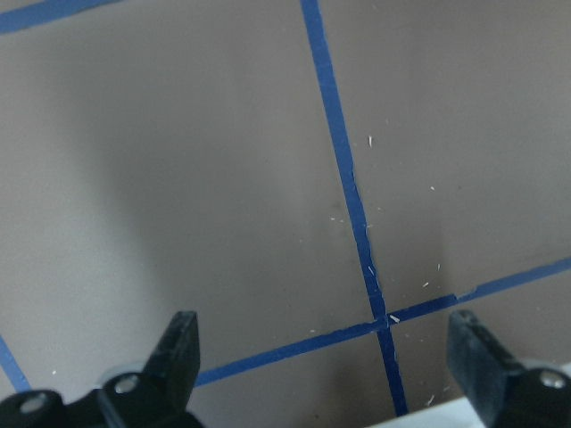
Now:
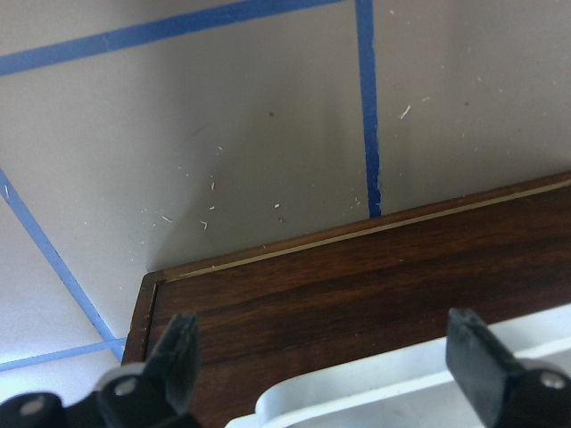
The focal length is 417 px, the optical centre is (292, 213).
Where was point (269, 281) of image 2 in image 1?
out of view
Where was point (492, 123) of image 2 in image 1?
hidden
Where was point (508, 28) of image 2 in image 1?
[503, 332]
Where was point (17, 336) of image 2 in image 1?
out of view
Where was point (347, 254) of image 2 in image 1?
out of view
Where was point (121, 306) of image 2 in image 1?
out of view
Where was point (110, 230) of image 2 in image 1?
out of view
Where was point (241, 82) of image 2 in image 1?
[290, 398]
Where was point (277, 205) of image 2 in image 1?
out of view
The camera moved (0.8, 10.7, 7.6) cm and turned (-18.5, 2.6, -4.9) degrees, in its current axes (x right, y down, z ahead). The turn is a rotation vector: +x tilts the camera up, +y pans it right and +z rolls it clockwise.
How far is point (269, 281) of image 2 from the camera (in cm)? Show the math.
Match in image 1: out of view, so can't triangulate
Depth by eye: about 28.5 cm
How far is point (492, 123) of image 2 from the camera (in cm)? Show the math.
Match in image 1: hidden, so can't triangulate
Depth by eye: about 28.1 cm
